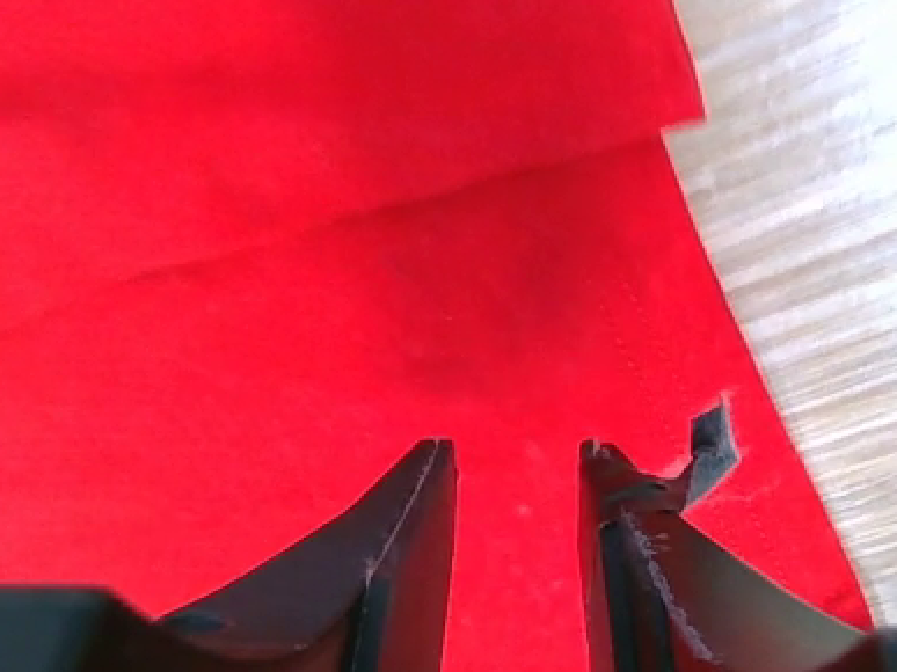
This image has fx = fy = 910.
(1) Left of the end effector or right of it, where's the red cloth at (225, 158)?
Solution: left
